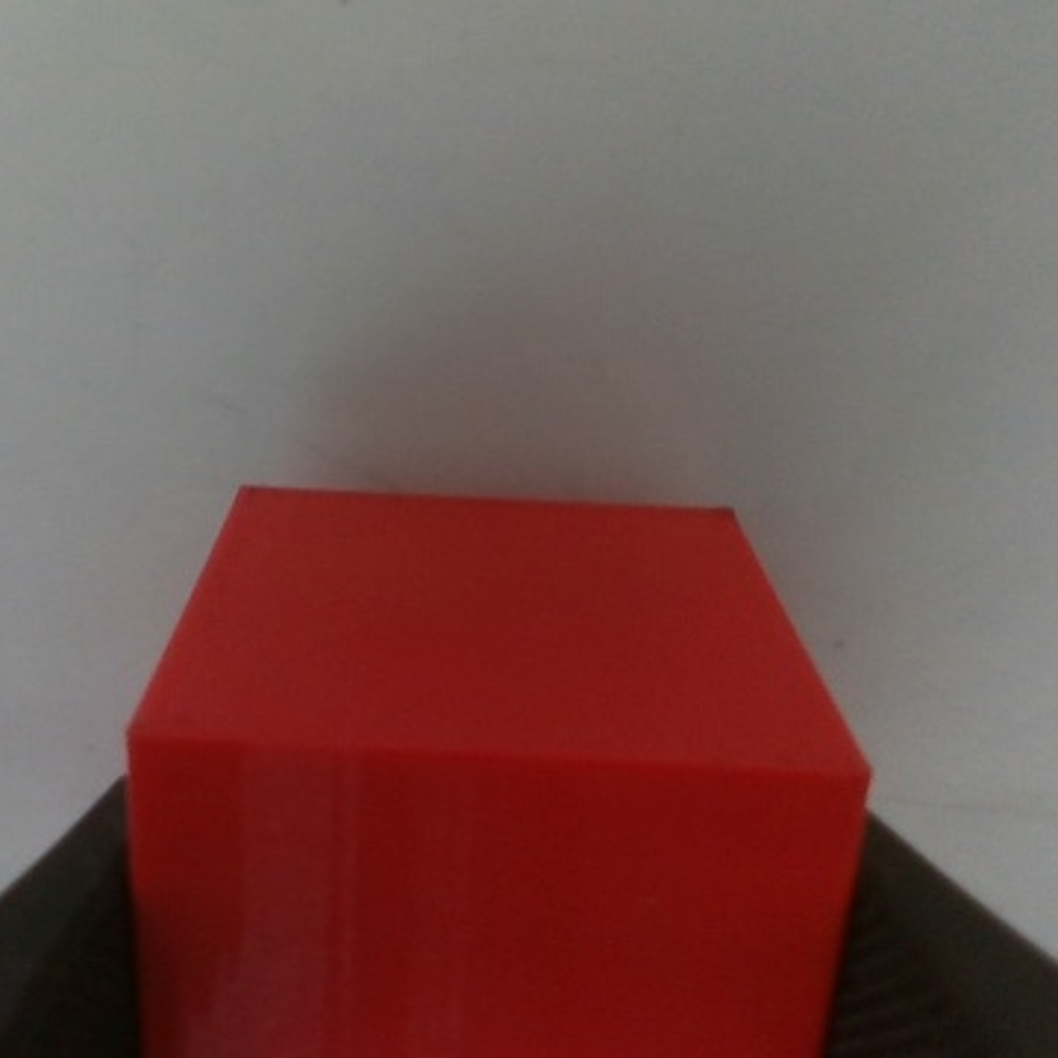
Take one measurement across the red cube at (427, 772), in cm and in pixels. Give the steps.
Physical span ≈ 5.2 cm
Opposite edges: (130, 772), (868, 772)
Span in the image = 868 − 130 = 738 px
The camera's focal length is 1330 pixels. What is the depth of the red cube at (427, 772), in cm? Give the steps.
Depth = focal length × physical span / span in the image = 1330 × 5.2 / 738 = 9.4 cm
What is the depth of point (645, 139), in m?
0.139
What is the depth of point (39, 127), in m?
0.140
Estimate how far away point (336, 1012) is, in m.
0.100
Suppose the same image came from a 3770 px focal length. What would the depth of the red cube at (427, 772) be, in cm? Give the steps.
Depth = focal length × physical span / span in the image = 3770 × 5.2 / 738 = 26.6 cm
